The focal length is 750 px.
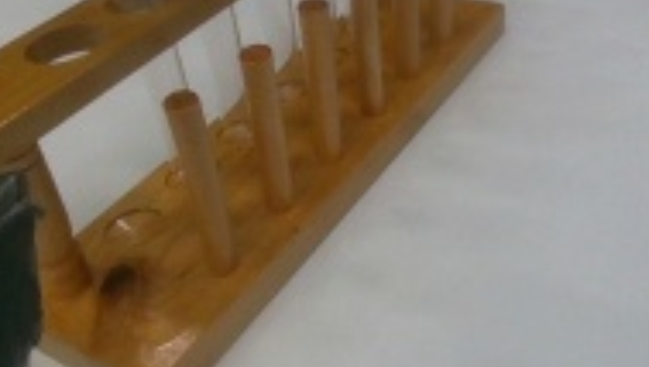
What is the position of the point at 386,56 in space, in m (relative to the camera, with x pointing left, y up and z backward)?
(-0.026, 0.055, -0.319)

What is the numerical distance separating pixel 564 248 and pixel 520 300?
0.088 ft

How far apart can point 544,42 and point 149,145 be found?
0.600ft

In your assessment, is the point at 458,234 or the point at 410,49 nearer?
the point at 458,234

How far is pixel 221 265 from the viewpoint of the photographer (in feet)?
0.732

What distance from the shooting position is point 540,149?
27.8 centimetres

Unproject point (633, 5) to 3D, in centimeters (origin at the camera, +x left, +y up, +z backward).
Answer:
(-15.0, 8.7, -35.8)

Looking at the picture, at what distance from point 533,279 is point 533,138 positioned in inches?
2.91

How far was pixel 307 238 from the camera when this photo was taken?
24.3 centimetres

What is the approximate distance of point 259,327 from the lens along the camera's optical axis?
226mm

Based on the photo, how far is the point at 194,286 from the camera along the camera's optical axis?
223 mm

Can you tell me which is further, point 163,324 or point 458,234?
point 458,234

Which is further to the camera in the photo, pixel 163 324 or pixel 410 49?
pixel 410 49

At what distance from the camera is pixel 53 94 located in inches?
7.19

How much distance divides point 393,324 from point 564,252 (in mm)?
60

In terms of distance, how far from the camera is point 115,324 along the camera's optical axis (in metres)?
0.215

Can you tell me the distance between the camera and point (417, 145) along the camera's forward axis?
289 millimetres

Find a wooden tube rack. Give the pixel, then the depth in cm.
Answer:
(255, 118), 22.1 cm
